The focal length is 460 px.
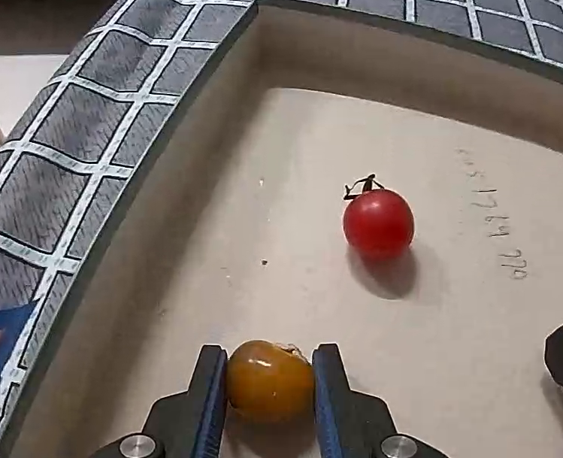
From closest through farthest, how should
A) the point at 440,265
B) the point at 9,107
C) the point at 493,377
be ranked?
the point at 493,377
the point at 440,265
the point at 9,107

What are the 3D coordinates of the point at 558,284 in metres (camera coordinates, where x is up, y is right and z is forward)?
(-0.019, 0.099, 0.143)

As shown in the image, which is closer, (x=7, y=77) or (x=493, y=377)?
(x=493, y=377)

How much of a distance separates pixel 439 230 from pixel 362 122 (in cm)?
5.6

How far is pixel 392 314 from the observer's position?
13.9cm

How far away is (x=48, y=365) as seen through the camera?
10.0 centimetres

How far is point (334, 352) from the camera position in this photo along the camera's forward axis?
0.12 meters

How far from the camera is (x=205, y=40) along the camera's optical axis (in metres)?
0.22

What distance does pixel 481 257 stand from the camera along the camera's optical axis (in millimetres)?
149

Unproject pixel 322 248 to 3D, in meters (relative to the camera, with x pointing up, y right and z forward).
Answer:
(-0.006, 0.014, 0.151)

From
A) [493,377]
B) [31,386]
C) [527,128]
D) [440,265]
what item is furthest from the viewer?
[527,128]

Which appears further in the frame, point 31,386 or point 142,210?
point 142,210

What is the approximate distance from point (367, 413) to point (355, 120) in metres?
0.12

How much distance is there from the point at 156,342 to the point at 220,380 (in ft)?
0.12

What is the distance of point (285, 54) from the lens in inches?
7.62

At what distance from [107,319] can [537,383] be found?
132 mm

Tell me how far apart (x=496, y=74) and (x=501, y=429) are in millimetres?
138

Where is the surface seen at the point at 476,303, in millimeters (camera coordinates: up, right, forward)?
(-24, 64, 140)

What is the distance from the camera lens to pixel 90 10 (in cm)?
115.5

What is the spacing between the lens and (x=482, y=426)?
119 mm

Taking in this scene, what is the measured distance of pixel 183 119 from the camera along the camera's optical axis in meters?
0.15

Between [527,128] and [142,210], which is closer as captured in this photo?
[142,210]

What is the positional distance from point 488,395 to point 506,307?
1.21 inches
